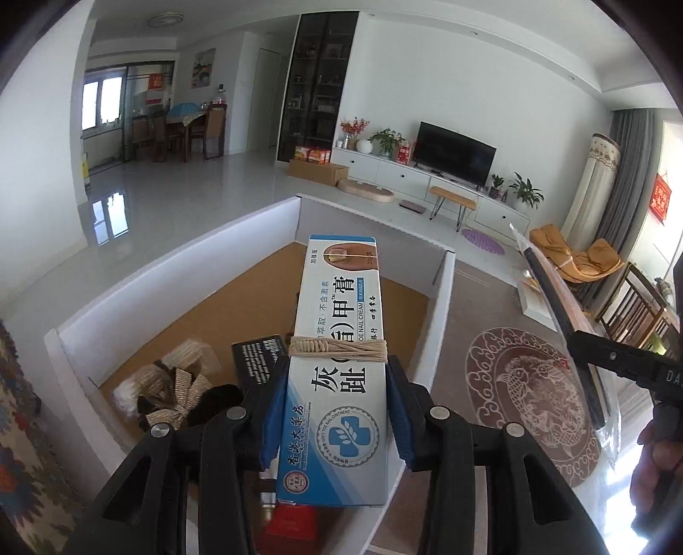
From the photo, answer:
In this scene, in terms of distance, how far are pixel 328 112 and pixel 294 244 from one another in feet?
9.817

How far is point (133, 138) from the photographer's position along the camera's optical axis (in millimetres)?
2910

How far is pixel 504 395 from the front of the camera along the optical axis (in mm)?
310

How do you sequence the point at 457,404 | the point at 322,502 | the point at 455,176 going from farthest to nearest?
the point at 455,176
the point at 457,404
the point at 322,502

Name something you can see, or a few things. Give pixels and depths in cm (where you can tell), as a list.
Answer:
- white-walled bin (171, 273): 28.0 cm
- black box (256, 359): 25.3 cm
- phone case (555, 295)
- ribbon bow (171, 397): 20.3 cm

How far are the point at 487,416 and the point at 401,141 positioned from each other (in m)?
2.997

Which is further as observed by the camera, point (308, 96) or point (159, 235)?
point (308, 96)

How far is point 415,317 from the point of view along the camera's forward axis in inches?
16.08

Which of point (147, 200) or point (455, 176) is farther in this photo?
point (455, 176)

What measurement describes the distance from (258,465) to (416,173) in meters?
2.972

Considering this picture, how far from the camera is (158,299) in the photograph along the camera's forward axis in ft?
0.899

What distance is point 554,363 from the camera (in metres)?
0.374

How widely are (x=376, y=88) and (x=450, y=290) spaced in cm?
317.6

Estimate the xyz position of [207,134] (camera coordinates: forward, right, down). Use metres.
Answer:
(3.128, -1.946, -2.483)

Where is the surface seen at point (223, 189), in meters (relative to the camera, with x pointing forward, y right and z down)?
(2.358, -1.130, -1.095)

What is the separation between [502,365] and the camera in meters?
0.356

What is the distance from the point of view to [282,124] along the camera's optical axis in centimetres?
294.0

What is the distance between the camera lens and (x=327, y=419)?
0.092 metres
